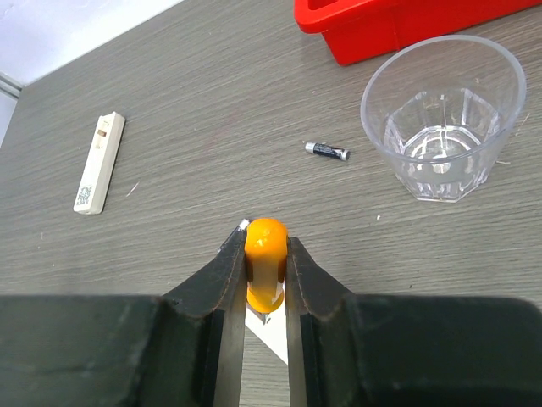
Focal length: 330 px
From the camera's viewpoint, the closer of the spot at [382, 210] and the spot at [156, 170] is the spot at [382, 210].
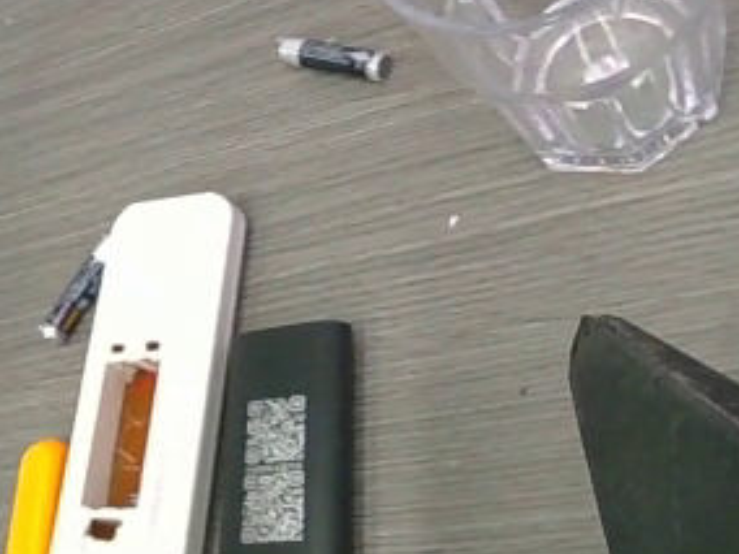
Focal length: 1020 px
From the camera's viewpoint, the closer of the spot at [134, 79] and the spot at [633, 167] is the spot at [633, 167].
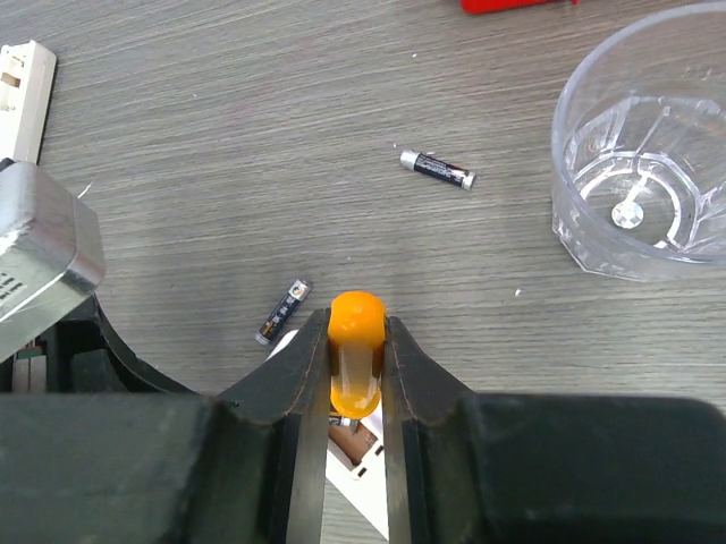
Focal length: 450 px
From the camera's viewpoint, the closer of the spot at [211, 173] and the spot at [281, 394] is the spot at [281, 394].
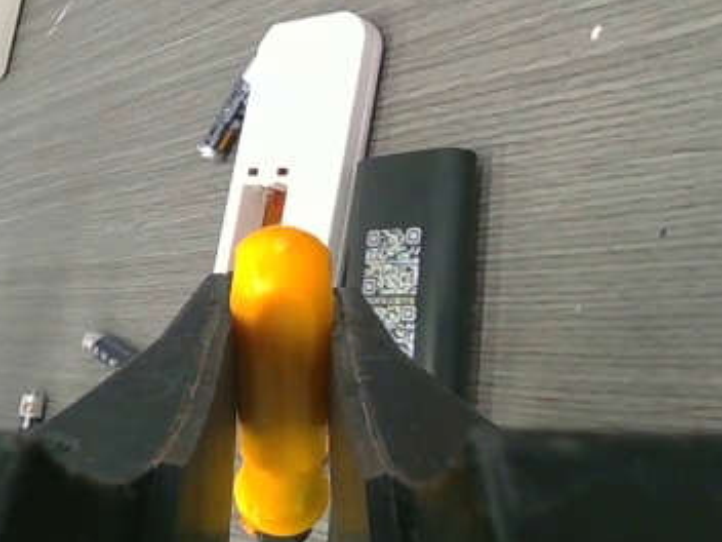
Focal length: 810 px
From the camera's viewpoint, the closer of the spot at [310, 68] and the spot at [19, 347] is the spot at [310, 68].
